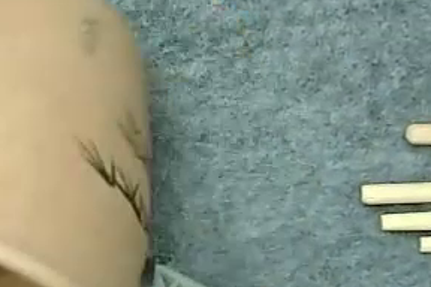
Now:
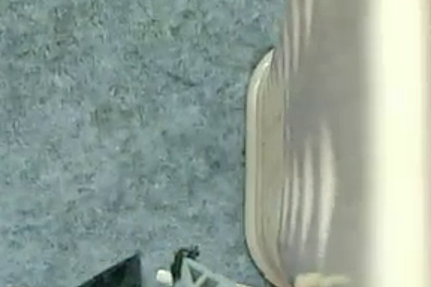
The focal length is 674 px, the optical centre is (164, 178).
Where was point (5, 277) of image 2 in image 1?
out of view
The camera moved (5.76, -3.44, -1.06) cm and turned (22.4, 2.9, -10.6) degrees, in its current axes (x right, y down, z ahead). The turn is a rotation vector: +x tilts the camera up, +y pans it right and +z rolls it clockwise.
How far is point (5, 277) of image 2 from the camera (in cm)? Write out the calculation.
In image 1: out of view, so can't triangulate
Depth ≈ 19.0 cm
